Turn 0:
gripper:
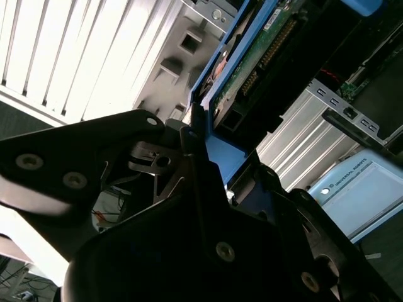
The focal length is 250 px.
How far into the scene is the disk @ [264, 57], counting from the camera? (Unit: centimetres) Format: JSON {"value_cm": 11.6}
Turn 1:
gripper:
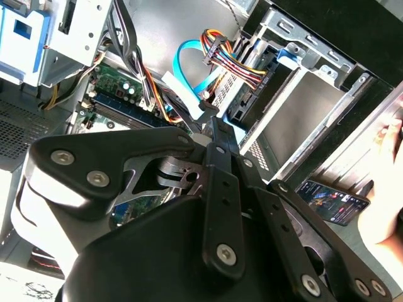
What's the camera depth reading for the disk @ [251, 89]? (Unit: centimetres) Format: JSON {"value_cm": 21.5}
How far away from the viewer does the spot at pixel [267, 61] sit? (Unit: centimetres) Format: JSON {"value_cm": 20.7}
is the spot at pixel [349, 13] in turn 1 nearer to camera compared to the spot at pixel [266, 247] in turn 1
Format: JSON {"value": false}
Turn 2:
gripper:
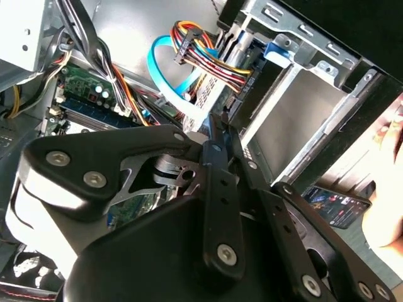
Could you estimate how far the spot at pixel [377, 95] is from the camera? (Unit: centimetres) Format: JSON {"value_cm": 16.3}
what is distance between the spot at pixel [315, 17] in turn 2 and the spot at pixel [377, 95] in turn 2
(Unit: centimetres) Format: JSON {"value_cm": 7.0}
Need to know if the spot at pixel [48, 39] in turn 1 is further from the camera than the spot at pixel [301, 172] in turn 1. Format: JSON {"value": false}
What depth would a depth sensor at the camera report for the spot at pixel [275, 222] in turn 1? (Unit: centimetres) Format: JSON {"value_cm": 8.4}
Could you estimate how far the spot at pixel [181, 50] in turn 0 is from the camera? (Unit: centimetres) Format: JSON {"value_cm": 43.3}
